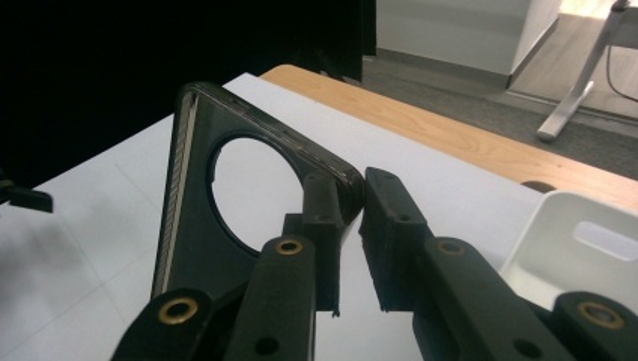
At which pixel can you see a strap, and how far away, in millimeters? Strap not found.
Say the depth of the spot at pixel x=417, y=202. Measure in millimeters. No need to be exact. 375mm.
